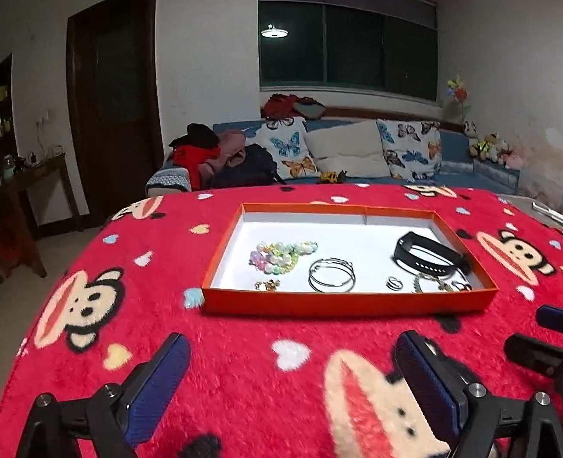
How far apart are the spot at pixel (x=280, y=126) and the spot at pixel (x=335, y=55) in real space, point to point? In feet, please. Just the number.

4.4

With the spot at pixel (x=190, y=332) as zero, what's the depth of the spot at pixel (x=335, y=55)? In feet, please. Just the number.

6.9

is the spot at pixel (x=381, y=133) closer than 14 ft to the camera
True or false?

True.

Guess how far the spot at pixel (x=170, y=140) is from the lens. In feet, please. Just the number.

6.2

